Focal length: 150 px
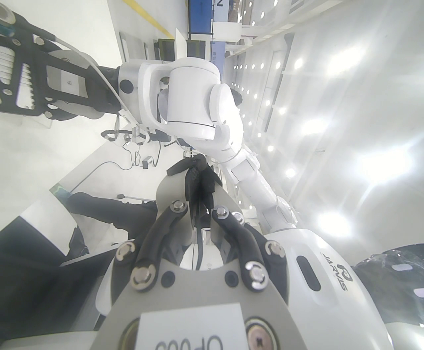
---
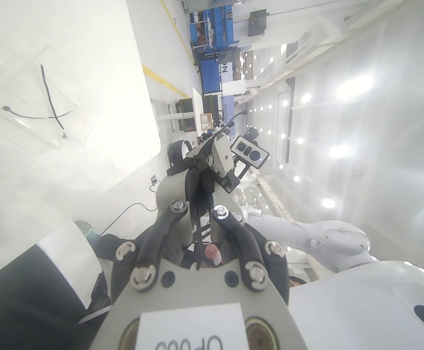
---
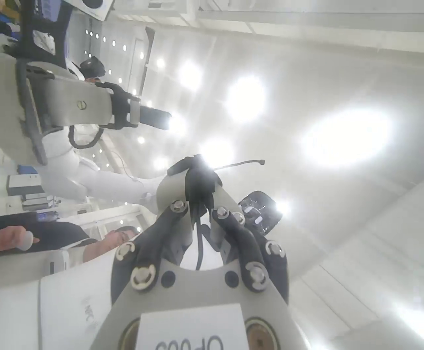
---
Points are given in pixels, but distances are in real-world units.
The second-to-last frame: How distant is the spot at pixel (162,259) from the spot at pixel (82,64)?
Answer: 39 cm
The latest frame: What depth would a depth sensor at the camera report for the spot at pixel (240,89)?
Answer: 428 cm
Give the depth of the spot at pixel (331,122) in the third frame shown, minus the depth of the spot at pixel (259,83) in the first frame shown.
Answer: -238 cm
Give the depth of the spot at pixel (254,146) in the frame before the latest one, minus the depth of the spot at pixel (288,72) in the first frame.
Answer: -442 cm
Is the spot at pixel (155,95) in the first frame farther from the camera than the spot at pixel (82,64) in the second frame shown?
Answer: No
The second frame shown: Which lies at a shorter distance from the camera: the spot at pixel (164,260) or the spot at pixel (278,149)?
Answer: The spot at pixel (164,260)
